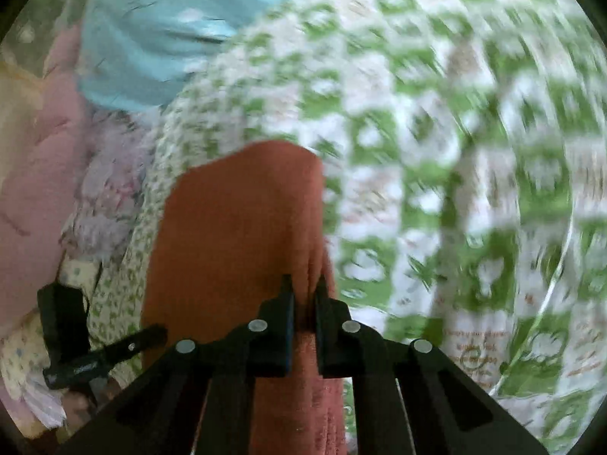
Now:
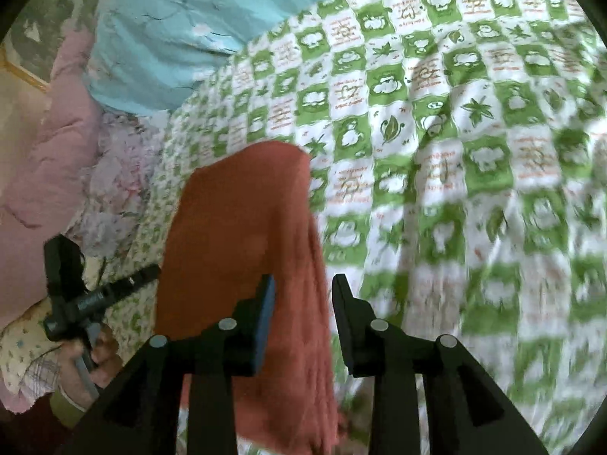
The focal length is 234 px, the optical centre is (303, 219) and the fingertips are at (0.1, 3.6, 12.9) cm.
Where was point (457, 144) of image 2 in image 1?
[507, 152]
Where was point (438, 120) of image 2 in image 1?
[483, 120]
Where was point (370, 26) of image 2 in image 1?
[389, 2]
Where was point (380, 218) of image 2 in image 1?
[410, 246]
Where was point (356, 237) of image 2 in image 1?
[379, 269]
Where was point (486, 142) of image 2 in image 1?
[542, 152]
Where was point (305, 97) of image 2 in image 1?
[311, 86]
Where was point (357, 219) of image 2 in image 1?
[380, 246]
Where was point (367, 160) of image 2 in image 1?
[393, 169]
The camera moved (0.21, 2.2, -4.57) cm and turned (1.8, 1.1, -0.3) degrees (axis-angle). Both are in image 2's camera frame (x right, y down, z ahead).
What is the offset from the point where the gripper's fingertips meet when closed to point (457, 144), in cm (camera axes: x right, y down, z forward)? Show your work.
Same point in image 1: (507, 152)
Lens distortion: too large to triangulate
Estimated depth ≈ 14.3 cm
Right of the camera ≈ 11.8 cm
Down from the camera ≈ -5.8 cm
Offset = (right, down, depth) - fingertips = (11.8, -5.8, 14.3) - (0.1, 3.6, 12.9) = (11.7, -9.4, 1.4) cm
Is that point where the fingertips would close? no
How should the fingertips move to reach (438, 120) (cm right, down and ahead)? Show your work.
Same point in image 1: (483, 120)
Lens distortion: too large to triangulate
Estimated depth ≈ 15.4 cm
Right of the camera ≈ 11.0 cm
Down from the camera ≈ -8.1 cm
Offset = (right, down, depth) - fingertips = (11.0, -8.1, 15.4) - (0.1, 3.6, 12.9) = (10.9, -11.7, 2.5) cm
Is that point where the fingertips would close? no
